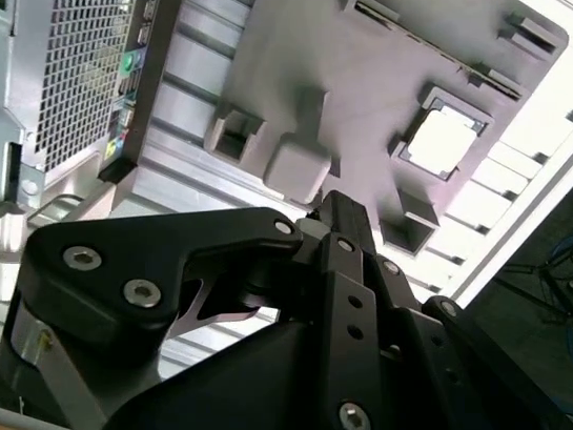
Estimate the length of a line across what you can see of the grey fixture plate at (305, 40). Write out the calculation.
Physical size ≈ 21.5 cm
Opposite edges: (249, 19), (495, 141)
Size in pixels = √((495 − 249)² + (141 − 19)²) = 275 px
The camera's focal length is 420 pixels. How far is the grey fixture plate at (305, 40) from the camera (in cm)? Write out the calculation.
Depth = focal length × physical size ÷ size in pixels = 420 × 21.5 ÷ 275 = 32.8 cm
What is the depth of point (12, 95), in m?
0.178
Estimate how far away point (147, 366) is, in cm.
7.7
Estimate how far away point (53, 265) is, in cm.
7.1
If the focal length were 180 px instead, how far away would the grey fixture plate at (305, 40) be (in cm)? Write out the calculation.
Depth = focal length × physical size ÷ size in pixels = 180 × 21.5 ÷ 275 = 14.1 cm
